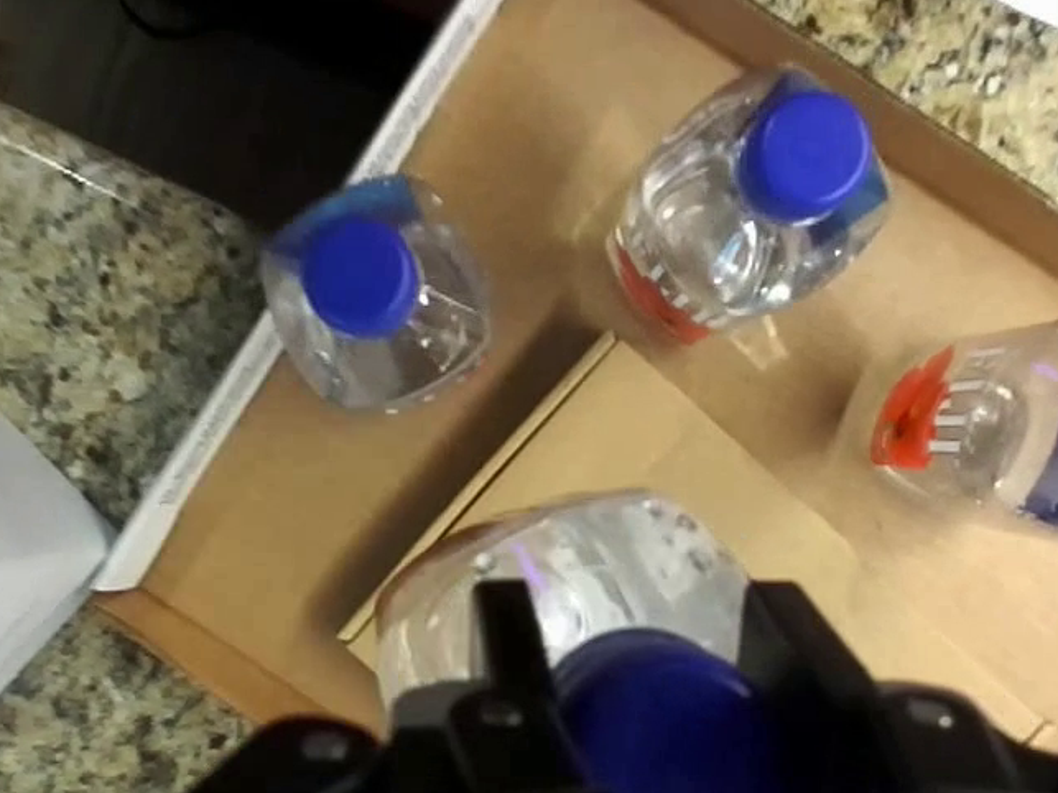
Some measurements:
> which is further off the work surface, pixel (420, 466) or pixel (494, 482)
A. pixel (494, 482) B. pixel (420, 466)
A. pixel (494, 482)
